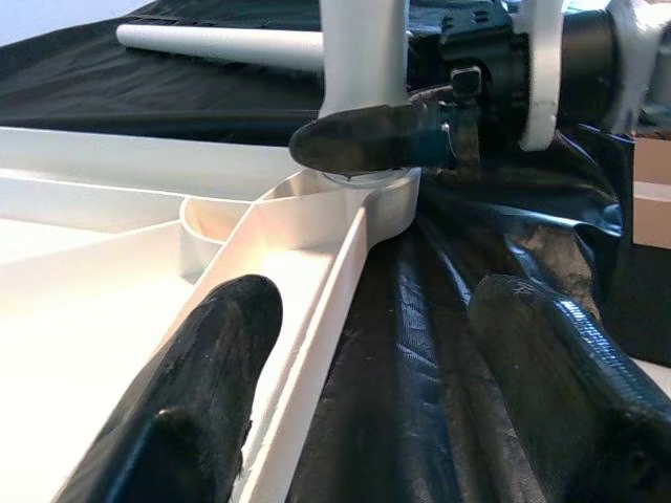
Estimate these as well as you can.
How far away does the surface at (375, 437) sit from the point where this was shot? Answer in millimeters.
153 millimeters
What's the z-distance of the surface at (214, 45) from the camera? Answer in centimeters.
42.3 centimeters
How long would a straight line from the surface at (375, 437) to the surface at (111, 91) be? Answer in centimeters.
40.4 centimeters
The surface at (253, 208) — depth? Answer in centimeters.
19.8 centimeters
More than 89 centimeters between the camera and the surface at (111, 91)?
no
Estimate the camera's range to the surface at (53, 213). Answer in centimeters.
23.8 centimeters
